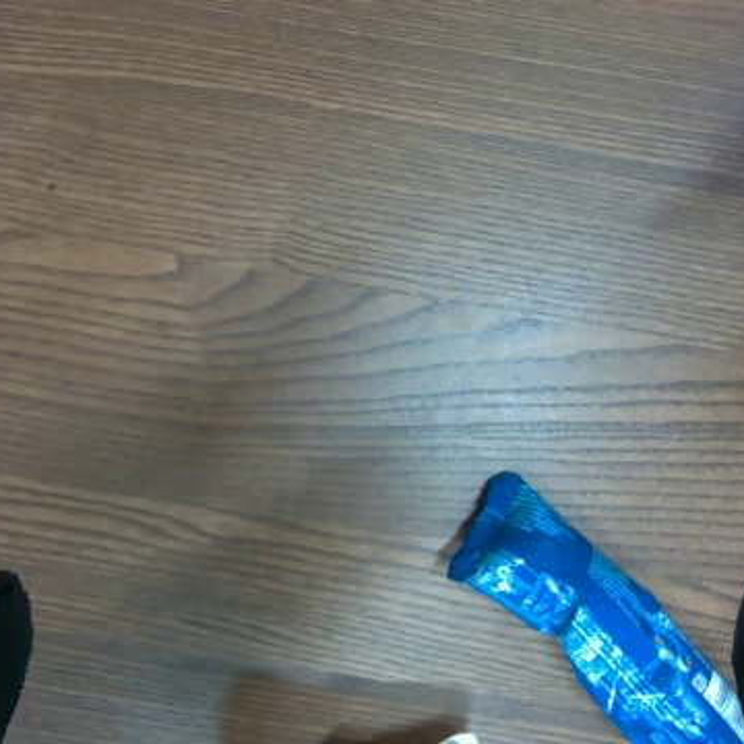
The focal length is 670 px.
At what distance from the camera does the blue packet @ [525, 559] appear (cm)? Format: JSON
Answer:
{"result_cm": 30.8}
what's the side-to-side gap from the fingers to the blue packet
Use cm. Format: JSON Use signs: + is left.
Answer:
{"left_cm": -6.9}
